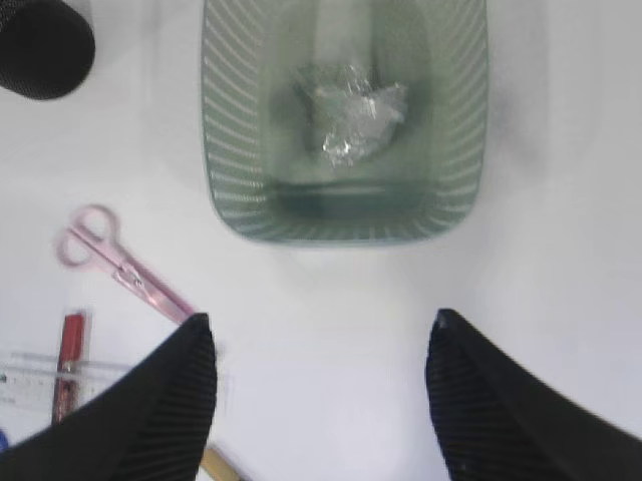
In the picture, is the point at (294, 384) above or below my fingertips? below
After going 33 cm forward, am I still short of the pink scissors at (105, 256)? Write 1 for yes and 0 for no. 0
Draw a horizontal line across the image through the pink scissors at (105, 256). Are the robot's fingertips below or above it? below
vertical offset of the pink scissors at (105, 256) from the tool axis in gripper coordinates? down 10.3 cm
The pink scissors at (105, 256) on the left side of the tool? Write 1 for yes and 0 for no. 1
